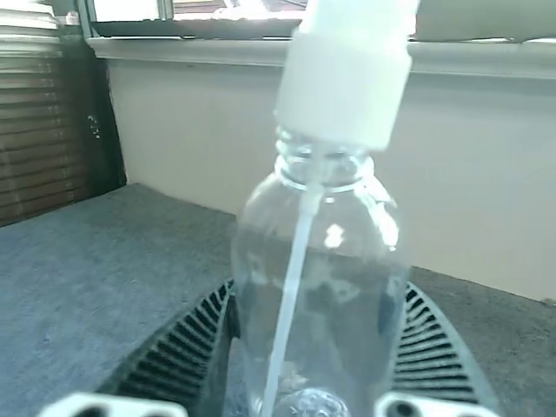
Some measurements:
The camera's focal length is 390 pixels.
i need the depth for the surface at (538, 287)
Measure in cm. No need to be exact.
44

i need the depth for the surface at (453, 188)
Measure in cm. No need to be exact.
45

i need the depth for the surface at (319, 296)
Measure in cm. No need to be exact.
9

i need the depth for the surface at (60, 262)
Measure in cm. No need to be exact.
53

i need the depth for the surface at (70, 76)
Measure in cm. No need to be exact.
69

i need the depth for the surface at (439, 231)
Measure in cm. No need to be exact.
48

